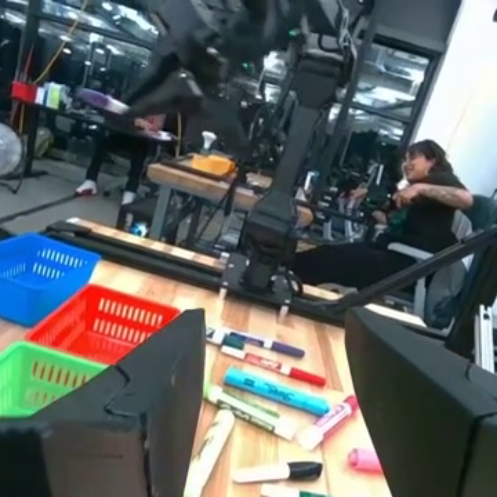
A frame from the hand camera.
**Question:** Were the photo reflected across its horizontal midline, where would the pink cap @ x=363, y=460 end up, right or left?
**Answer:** Right.

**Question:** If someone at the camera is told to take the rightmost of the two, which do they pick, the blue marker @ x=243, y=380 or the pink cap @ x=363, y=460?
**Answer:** The pink cap.

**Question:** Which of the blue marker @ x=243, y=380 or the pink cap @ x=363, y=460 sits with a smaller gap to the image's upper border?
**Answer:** The blue marker.

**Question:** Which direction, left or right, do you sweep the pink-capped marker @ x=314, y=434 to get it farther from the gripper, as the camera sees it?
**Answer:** Right.

